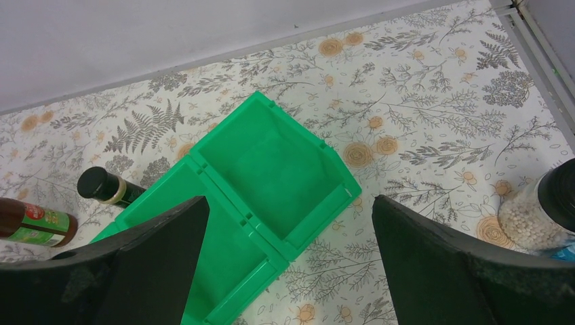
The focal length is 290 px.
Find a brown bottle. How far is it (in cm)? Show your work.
Position in the image: (34, 225)
Edge pixels: (33, 244), (39, 207)
Span in pixels = √((39 - 33)² + (244 - 207)²) = 37 px
True span ≈ 5.1 cm
Depth = focal length × true span / span in pixels = 290 × 5.1 / 37 = 40.0 cm
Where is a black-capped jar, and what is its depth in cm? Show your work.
Position in the image: (102, 186)
Edge pixels: (102, 203), (116, 175)
Span in pixels = √((116 - 102)² + (203 - 175)²) = 31 px
True span ≈ 3.9 cm
Depth = focal length × true span / span in pixels = 290 × 3.9 / 31 = 36.5 cm
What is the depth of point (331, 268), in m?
0.352
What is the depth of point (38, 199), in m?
0.501
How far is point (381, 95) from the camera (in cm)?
42.9
